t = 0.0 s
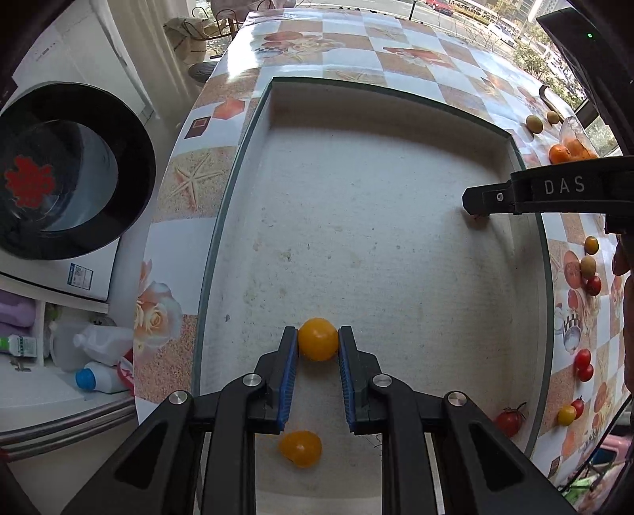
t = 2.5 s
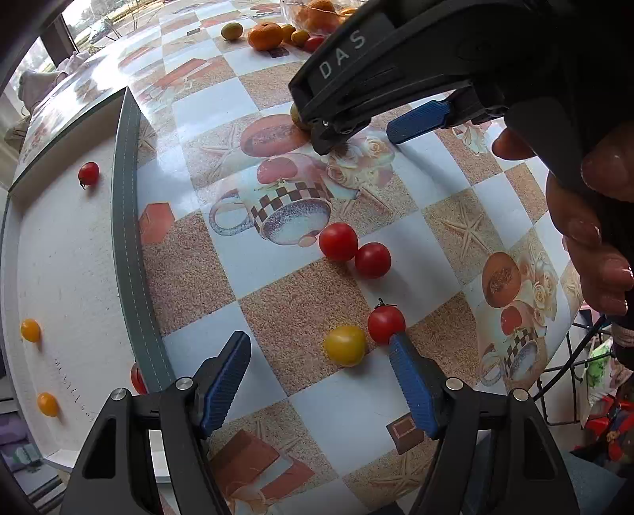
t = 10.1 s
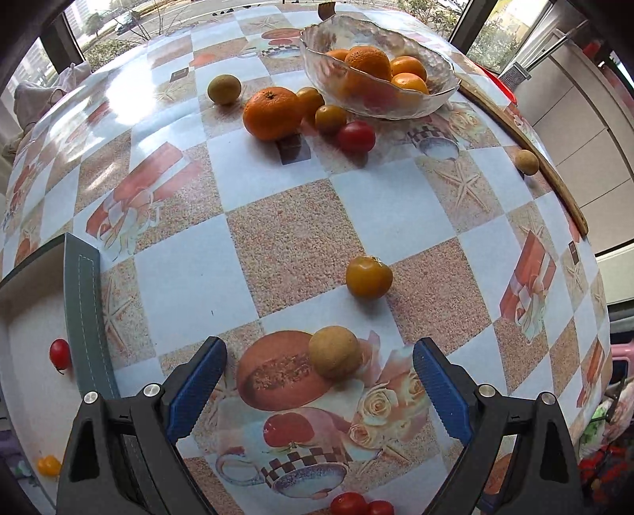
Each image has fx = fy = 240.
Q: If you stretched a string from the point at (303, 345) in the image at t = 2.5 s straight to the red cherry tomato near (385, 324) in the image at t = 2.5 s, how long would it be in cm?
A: 5 centimetres.
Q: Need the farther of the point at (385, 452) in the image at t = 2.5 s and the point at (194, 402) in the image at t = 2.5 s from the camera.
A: The point at (385, 452) in the image at t = 2.5 s.
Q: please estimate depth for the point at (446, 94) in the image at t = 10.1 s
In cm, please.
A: 12 centimetres.
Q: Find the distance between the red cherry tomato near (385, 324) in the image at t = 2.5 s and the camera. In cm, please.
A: 12 centimetres.
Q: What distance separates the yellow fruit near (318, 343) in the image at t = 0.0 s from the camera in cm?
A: 11 centimetres.
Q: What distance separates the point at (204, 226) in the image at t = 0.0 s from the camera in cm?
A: 15 centimetres.
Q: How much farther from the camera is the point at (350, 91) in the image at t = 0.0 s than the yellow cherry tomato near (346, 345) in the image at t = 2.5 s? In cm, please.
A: 3 centimetres.
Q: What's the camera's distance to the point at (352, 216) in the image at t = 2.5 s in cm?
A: 15 centimetres.
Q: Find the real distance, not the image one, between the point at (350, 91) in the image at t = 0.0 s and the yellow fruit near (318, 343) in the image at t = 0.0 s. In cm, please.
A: 17 centimetres.
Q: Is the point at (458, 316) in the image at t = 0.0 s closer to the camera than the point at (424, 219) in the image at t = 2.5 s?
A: Yes.
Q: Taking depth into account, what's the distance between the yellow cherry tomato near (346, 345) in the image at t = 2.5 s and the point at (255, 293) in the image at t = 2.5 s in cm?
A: 6 centimetres.
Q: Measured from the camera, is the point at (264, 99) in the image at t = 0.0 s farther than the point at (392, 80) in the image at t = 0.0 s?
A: No.
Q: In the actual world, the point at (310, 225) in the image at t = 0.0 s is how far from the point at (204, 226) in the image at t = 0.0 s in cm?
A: 7 centimetres.
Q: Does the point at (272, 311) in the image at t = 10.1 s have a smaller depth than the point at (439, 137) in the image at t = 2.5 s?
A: Yes.
